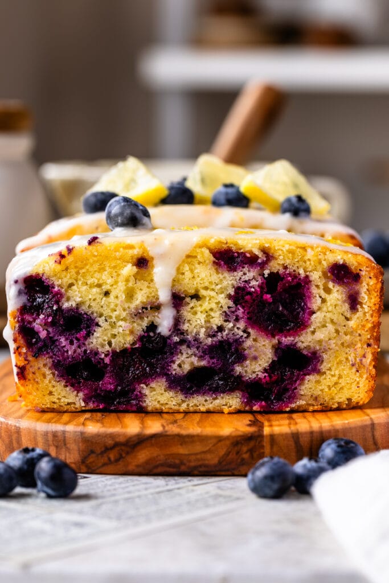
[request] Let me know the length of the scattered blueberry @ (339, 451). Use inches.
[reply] 0.5 inches
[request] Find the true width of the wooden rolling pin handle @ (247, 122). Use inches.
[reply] 0.7 inches
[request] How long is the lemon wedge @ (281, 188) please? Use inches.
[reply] 1.2 inches
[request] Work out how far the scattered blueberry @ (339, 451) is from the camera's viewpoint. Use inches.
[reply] 14.0 inches
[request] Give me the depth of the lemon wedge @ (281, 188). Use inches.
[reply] 17.9 inches
